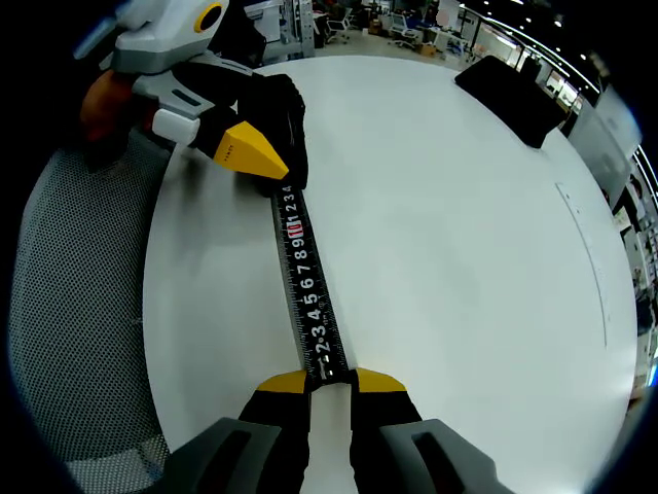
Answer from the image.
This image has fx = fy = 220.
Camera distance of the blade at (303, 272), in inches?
~5.2 in
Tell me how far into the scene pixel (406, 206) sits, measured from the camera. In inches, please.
~6.5 in
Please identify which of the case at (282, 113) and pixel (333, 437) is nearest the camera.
pixel (333, 437)
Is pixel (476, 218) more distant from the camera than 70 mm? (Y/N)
Y
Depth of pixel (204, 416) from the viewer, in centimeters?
~10.9 cm
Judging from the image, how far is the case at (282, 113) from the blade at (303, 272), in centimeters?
~12.0 cm
